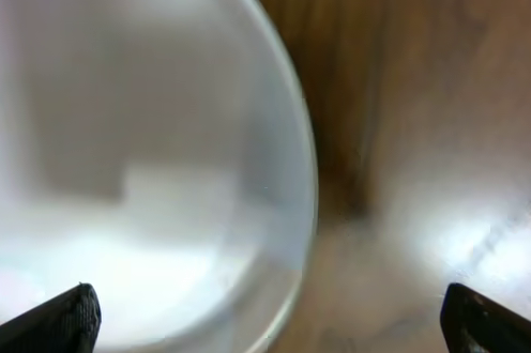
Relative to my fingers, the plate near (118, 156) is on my left.
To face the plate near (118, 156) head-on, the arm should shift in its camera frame up.
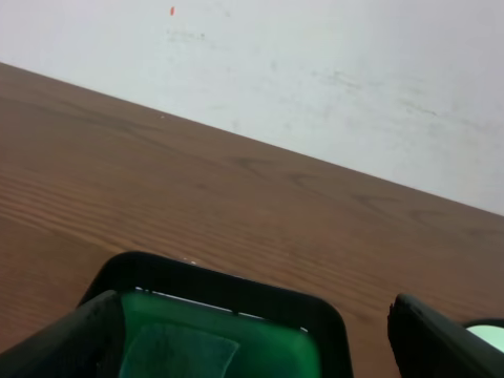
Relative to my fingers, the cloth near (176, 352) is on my left.
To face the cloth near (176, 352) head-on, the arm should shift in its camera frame down.
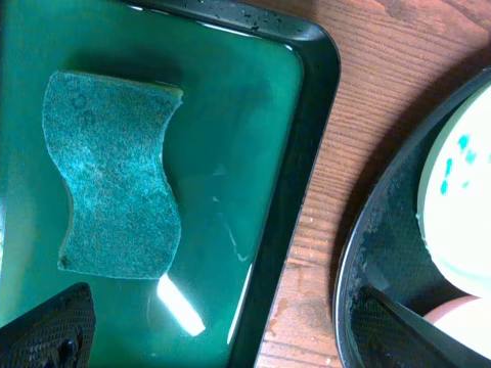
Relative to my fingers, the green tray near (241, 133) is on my right.
